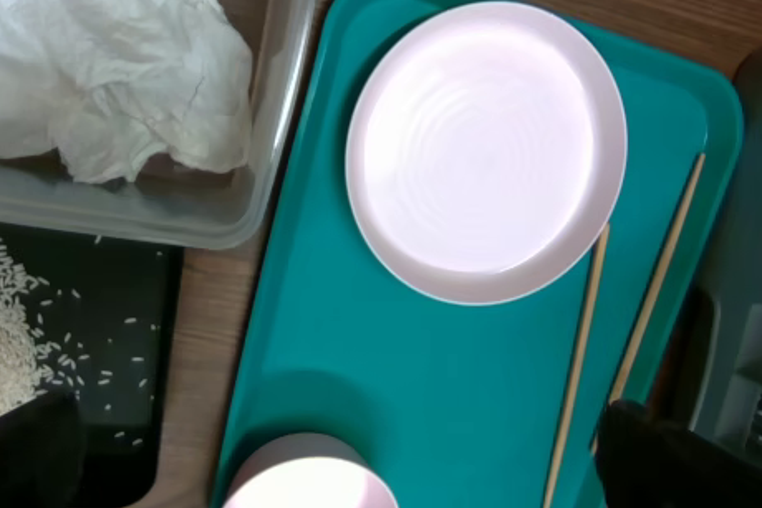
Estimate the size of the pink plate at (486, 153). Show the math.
Actual span ≈ 18.6 cm
Edges: (486, 4), (486, 303)
Apparent span = 303 − 4 = 299 px
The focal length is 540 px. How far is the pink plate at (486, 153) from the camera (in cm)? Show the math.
Depth = focal length × actual span ÷ apparent span = 540 × 18.6 ÷ 299 = 33.6 cm
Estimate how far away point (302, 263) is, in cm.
34.4
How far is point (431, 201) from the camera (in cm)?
34.6
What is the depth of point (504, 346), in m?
0.384
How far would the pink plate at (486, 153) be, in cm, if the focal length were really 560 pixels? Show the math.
Depth = focal length × actual span ÷ apparent span = 560 × 18.6 ÷ 299 = 34.8 cm
